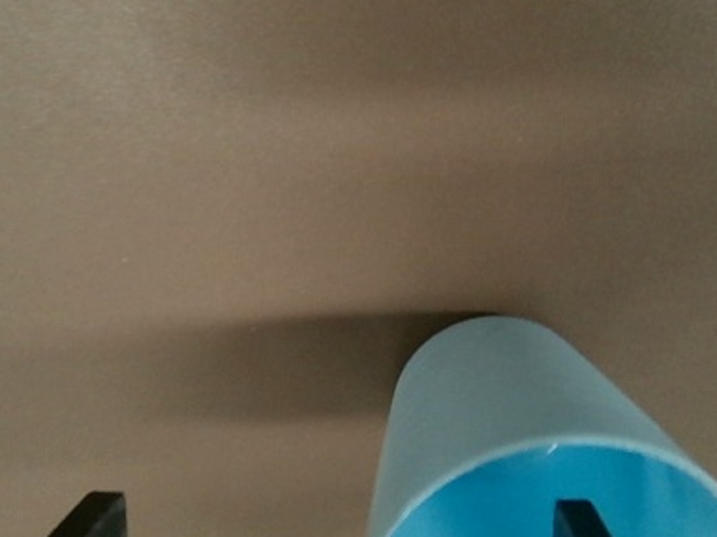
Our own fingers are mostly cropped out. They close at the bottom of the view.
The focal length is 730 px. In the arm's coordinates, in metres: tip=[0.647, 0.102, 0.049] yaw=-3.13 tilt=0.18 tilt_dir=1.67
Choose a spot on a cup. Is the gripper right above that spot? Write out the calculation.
Cup: at (520, 429)
Going straight down, the gripper lands at: (348, 420)
Offset right in the image ~ 0.035 m
Offset up in the image ~ 0.038 m
Image right, in the arm's axes = (cos(yaw), sin(yaw)) = (cos(-3.13), sin(-3.13)) = (-1.000, -0.012)
Image up, in the arm's axes = (-sin(yaw), cos(yaw)) = (0.012, -1.000)
Move = offset right * image right + offset up * image up = 0.035 * (-1.000, -0.012) + 0.038 * (0.012, -1.000) = (-0.035, -0.038) m
New position = tip + move = (0.647, 0.102) + (-0.035, -0.038) = (0.612, 0.064) m
Length of the move = sqrt((-0.035)**2 + (-0.038)**2) = 0.052 m
Lined up (within 0.02 m)? 0.052 >= 0.02, so no
